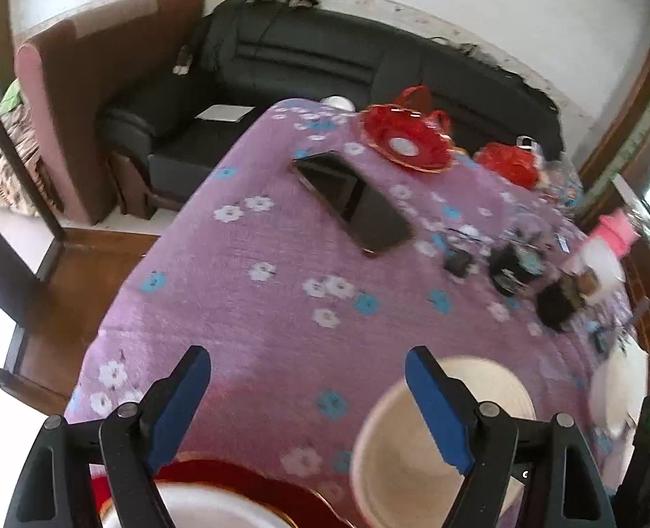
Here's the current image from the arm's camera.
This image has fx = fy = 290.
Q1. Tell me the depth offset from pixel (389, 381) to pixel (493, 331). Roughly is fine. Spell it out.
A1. fifty-four millimetres

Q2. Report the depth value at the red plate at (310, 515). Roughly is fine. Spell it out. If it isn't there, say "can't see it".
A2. one hundred twenty-three millimetres

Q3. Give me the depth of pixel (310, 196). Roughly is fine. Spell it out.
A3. three hundred twenty millimetres

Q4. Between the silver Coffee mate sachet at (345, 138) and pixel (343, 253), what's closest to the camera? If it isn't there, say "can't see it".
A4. can't see it

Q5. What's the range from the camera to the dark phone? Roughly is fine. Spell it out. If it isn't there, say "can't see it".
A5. three hundred twenty-seven millimetres

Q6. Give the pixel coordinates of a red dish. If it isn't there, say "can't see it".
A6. (409, 140)

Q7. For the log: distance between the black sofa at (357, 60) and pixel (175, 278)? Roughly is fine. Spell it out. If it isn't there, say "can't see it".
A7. one thousand one hundred ninety-eight millimetres

